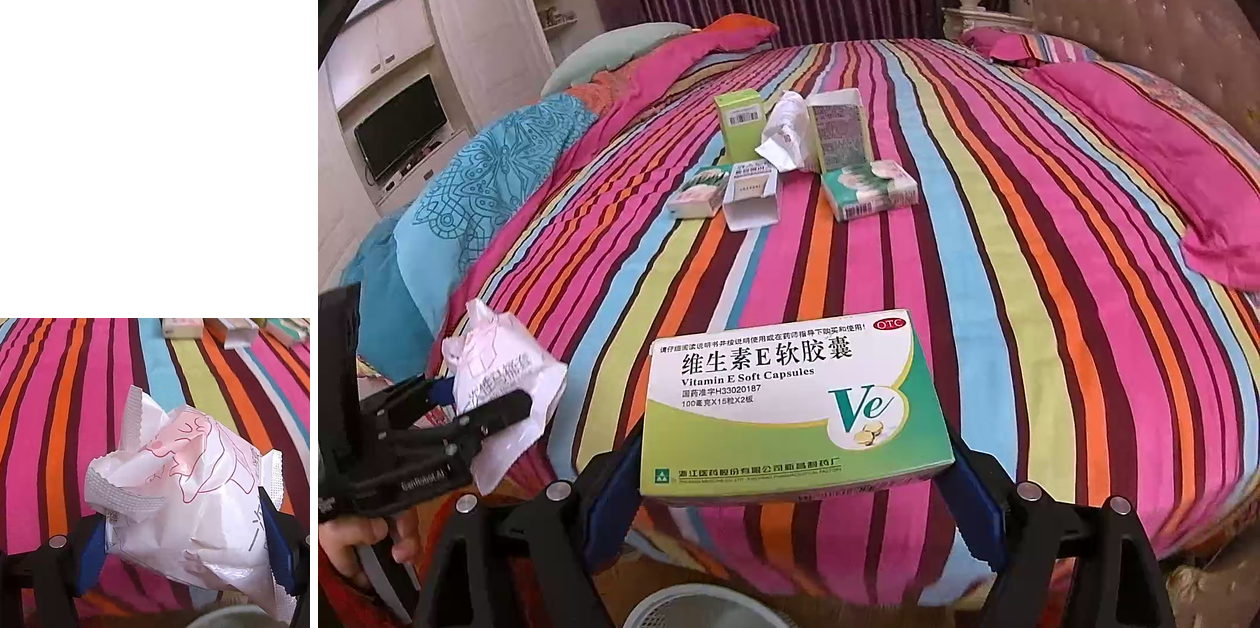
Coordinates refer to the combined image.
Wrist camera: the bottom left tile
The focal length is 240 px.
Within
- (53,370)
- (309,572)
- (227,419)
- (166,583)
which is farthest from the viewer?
(53,370)

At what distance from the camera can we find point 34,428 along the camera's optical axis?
20.4 cm

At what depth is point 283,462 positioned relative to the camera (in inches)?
7.00

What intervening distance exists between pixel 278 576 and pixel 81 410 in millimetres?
202

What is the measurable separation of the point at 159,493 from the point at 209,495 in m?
0.017

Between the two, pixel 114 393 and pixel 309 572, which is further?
pixel 114 393

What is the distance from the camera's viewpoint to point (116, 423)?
0.661 feet

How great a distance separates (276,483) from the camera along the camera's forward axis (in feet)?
0.362

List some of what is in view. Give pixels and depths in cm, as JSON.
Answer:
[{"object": "crumpled white plastic wrapper", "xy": [185, 491], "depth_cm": 7.9}]

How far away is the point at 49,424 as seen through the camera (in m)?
0.206

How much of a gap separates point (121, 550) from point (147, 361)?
213 mm

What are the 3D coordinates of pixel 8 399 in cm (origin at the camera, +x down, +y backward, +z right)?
(-7.4, -22.5, -16.8)

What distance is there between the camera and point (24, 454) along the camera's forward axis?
19.2 centimetres

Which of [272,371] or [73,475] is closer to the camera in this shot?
[73,475]

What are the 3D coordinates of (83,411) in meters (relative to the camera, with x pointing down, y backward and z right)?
(-0.054, -0.210, -0.067)

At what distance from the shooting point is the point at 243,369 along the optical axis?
232mm

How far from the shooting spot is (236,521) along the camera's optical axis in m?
0.080

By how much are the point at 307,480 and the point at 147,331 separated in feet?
0.856
